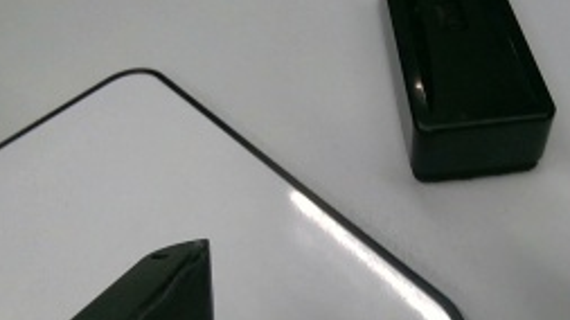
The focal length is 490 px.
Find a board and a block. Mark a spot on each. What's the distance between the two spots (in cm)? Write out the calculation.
Board: pixel (98, 219), depth ≈ 18.7 cm
Block: pixel (458, 61), depth ≈ 18.2 cm
Gap in the image plane ≈ 14.9 cm
Depth gap = 18.7 − 18.2 = 0.5 cm
Straight-line distance = √(gap in the image plane² + depth gap²) = √(14.9² + 0.5²) = 14.9 cm
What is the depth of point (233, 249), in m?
0.174
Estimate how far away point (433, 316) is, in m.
0.155
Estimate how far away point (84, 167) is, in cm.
20.2
